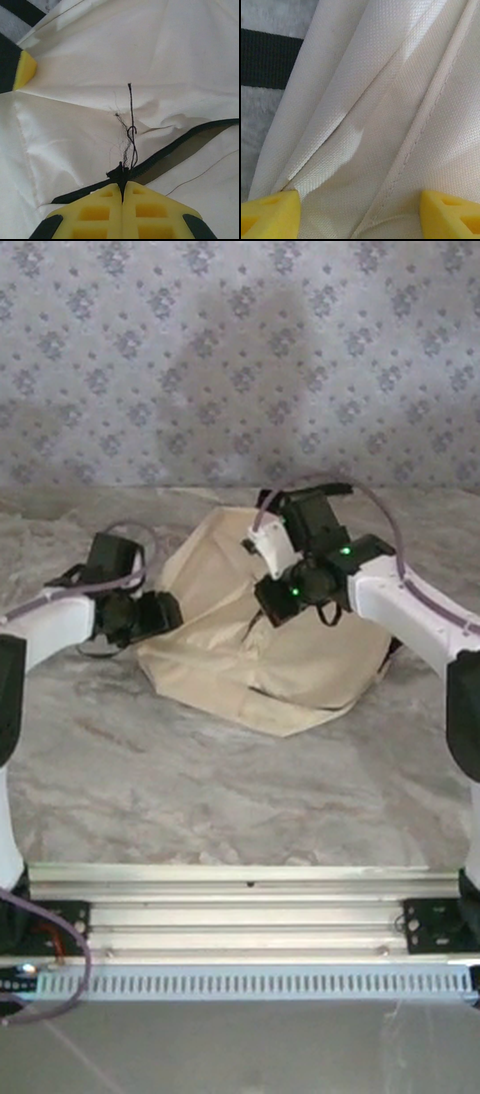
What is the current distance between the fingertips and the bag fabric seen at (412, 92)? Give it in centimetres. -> 5 cm
